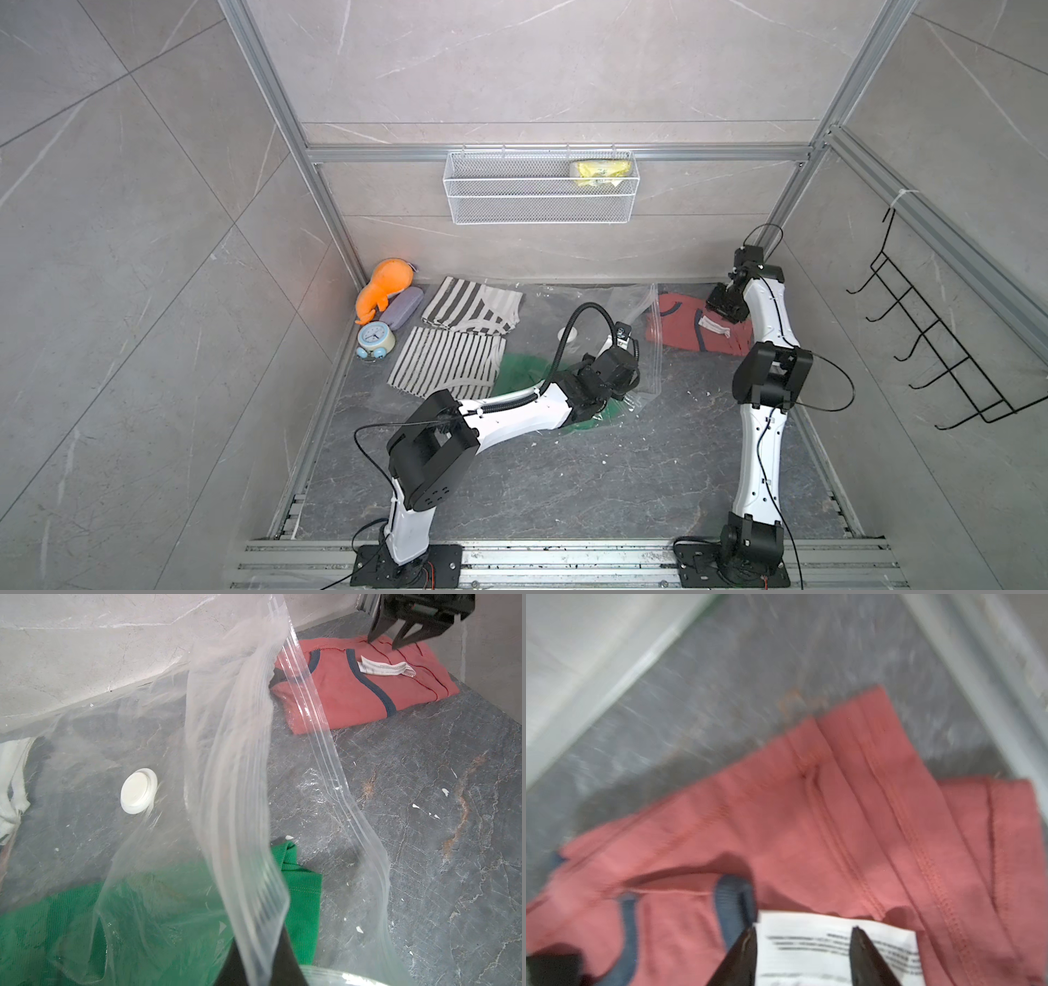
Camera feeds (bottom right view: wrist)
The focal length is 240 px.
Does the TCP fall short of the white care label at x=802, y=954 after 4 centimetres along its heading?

No.

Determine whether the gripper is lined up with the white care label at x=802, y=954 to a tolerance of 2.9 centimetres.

No.

